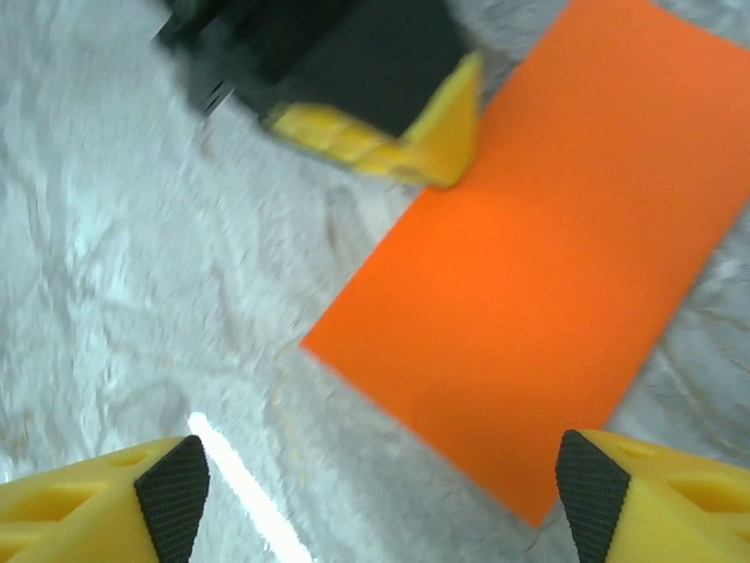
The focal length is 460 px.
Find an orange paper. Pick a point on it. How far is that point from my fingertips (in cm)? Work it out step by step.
Where the fingertips would meet: at (381, 455), depth ≈ 9.3 cm
Orange paper: at (500, 321), depth ≈ 16.5 cm
Forward = object depth - fingertip depth = 16.5 - 9.3 = 7.2 cm
Right of the fingertips ≈ 4.4 cm
Down from the fingertips ≈ -2.1 cm
Distance = √(forward² + right² + down²) = √(7.2² + 4.4² + (-2.1)²) = 8.7 cm
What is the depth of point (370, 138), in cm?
13.7
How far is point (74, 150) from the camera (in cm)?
26.6
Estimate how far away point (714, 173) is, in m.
0.168
